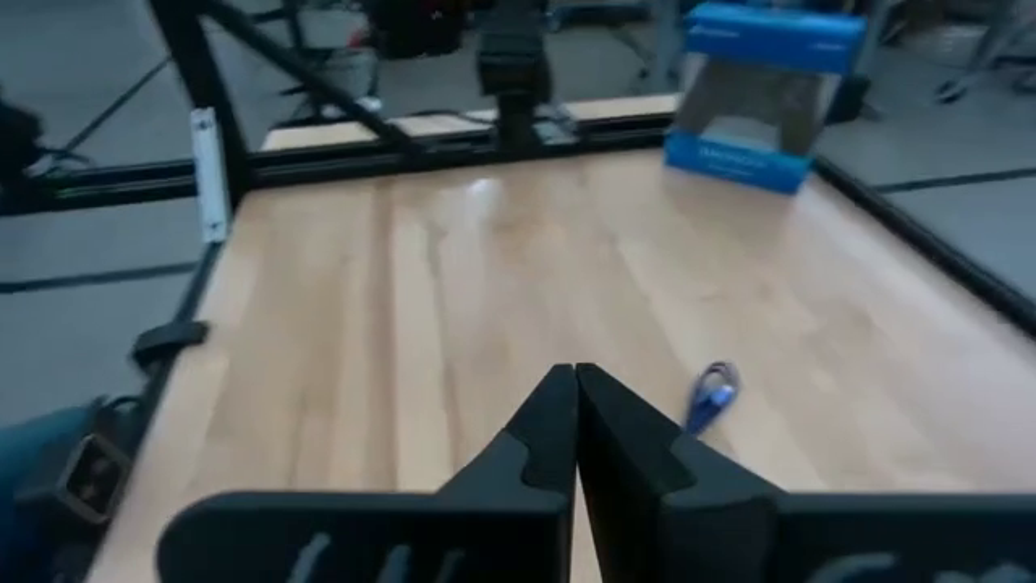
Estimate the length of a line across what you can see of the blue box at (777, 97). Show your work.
True span ≈ 15.5 cm
Endpoints: (685, 82), (827, 106)
Span in the image = √((827 − 685)² + (106 − 82)²) = 144 px
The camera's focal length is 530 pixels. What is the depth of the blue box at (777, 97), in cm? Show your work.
Depth = focal length × true span ÷ span in the image = 530 × 15.5 ÷ 144 = 57.0 cm
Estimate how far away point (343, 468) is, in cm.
36.4
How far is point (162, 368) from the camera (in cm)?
43.8
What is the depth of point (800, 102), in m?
0.576
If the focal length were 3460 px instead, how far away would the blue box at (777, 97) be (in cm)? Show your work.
Depth = focal length × true span ÷ span in the image = 3460 × 15.5 ÷ 144 = 372.4 cm
